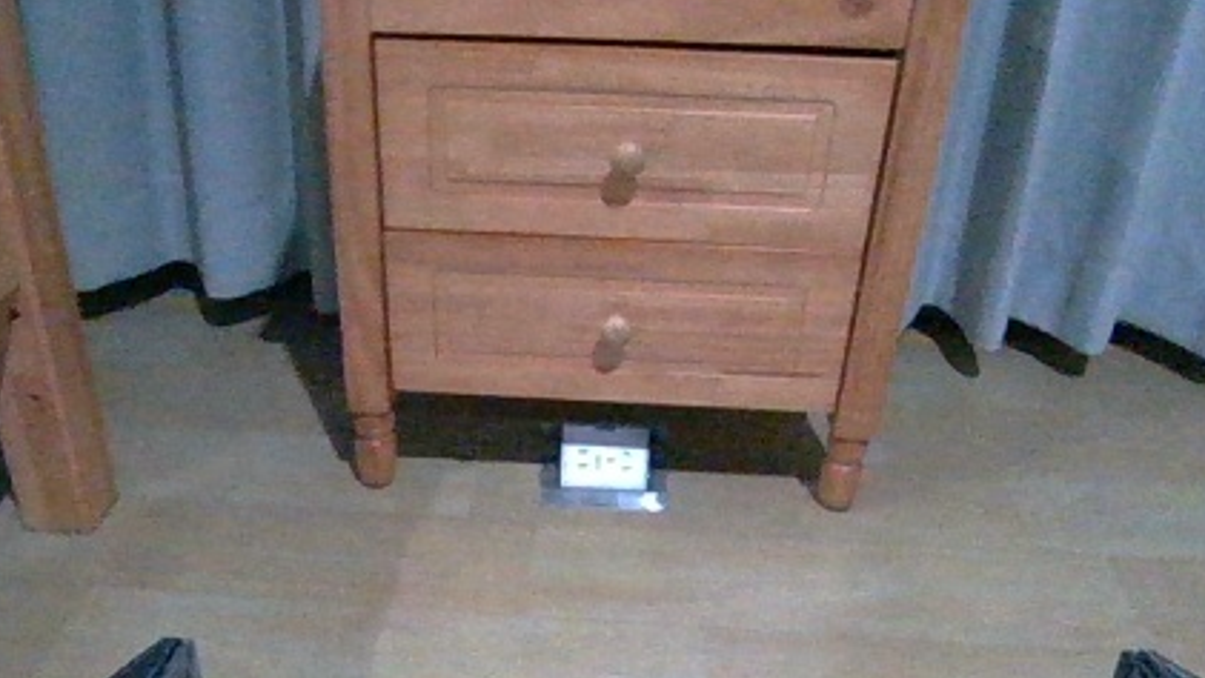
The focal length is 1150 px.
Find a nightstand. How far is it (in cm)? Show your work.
Pixel: (636, 107)
Edge pixels: (329, 159), (929, 189)
Span in the image = sqrt((929 - 329)^2 + (189 - 159)^2) = 601 px
Physical span: about 44.8 cm
Distance from the camera = focal length * physical span / span in the image = 1150 * 44.8 / 601 = 85.7 cm
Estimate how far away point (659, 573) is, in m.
0.941
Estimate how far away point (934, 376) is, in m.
1.249
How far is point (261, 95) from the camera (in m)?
1.184
